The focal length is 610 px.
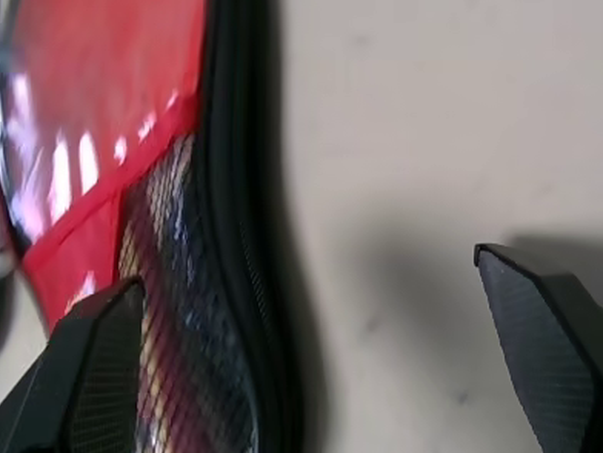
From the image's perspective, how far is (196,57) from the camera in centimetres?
20.6

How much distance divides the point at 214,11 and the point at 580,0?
4.47 inches

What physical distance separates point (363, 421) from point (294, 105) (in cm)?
10.4

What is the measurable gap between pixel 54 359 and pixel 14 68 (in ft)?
0.843

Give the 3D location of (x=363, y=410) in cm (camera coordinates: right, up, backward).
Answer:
(1.8, -5.3, -17.2)

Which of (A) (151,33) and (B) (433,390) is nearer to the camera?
(B) (433,390)

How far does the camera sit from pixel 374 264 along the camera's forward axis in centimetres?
17.6

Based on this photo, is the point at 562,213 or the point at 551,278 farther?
the point at 562,213

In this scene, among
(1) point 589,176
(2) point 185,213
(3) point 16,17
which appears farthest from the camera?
(3) point 16,17

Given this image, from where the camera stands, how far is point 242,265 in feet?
0.604

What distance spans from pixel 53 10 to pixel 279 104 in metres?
0.143

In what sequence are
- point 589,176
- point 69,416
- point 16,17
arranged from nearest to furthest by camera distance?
point 69,416, point 589,176, point 16,17

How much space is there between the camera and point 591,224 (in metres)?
0.140

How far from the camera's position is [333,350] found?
18.2cm

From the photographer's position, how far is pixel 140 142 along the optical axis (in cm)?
22.2

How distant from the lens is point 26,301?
0.305 m

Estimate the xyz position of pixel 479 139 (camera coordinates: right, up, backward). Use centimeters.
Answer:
(4.7, 2.3, -16.1)

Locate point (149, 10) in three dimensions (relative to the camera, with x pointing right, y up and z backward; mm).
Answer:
(-57, 81, -230)

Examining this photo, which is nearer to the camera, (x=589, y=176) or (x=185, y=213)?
(x=589, y=176)

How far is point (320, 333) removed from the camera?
0.609 ft

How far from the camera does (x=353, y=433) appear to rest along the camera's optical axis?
0.173 m

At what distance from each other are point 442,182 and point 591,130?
0.040 m

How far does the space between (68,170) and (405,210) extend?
15.5 cm
